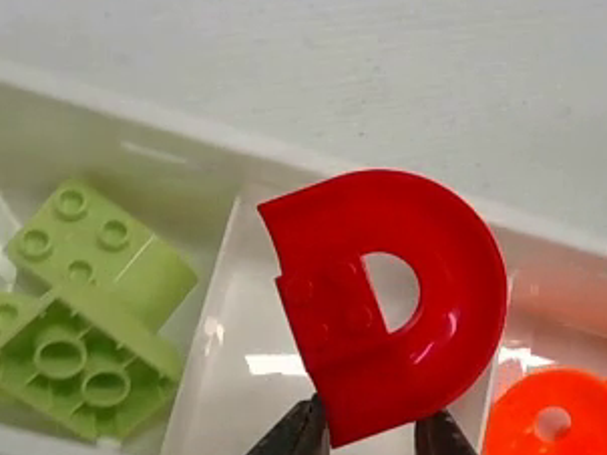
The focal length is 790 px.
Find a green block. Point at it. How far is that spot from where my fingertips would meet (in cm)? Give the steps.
Where the fingertips would meet: at (383, 421), depth: about 14.9 cm
Green block: at (81, 238), depth: about 23.6 cm
Ahead = object depth - fingertip depth = 23.6 - 14.9 = 8.7 cm
Right of the fingertips: about -9.5 cm
Down from the fingertips: about -4.5 cm
Straight-line distance = sqrt(ahead^2 + right^2 + down^2) = sqrt(8.7^2 + (-9.5)^2 + (-4.5)^2) = 13.6 cm
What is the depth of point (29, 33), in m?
0.272
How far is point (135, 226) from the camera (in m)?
0.242
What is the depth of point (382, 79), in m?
0.297
